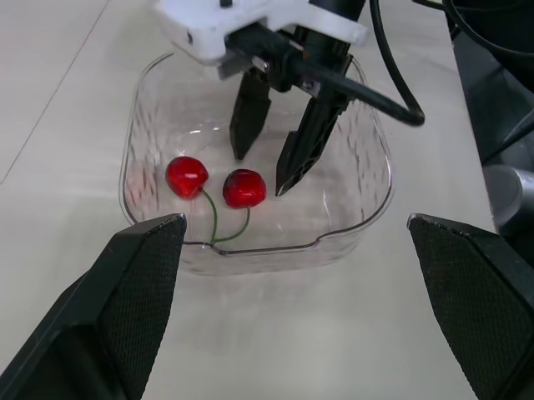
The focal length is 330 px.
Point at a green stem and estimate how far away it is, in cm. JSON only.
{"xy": [234, 237], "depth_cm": 24.0}
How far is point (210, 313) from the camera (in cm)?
21.4
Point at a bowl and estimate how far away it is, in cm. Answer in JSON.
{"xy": [304, 228], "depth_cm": 24.5}
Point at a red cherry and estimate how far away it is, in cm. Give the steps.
Pixel: (186, 174)
Endpoints: (167, 167), (203, 185)
Span in pixels = √((203 − 167)² + (185 − 167)²) = 40 px
Physical span ≈ 2.9 cm
Distance = focal length × physical span ÷ span in pixels = 330 × 2.9 ÷ 40 = 23.9 cm
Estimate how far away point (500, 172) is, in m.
0.404
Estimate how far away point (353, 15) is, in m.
0.163
